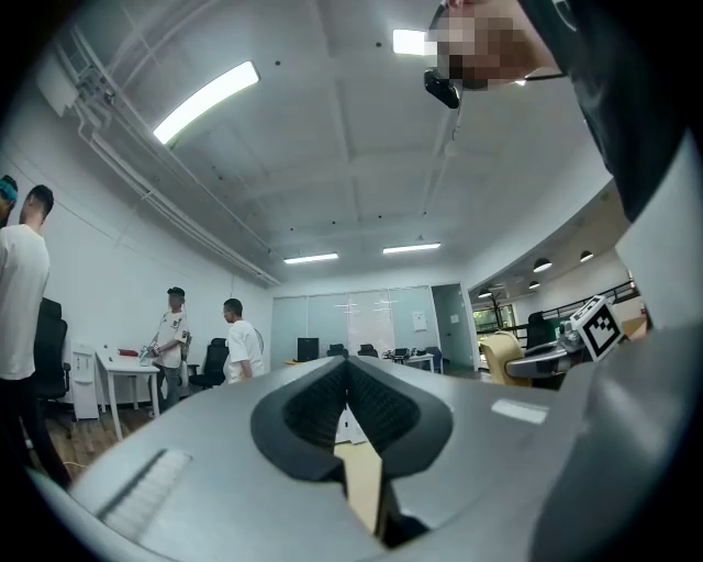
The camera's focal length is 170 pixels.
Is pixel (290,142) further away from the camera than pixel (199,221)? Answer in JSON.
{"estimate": false}
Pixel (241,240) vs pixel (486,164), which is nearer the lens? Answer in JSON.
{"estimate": "pixel (486,164)"}
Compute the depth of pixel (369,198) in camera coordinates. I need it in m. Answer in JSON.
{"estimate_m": 3.23}
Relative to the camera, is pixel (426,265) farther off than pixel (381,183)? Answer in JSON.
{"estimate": true}
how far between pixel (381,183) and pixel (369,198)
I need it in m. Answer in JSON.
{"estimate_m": 0.42}
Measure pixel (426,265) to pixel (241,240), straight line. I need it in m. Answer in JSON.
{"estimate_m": 5.10}
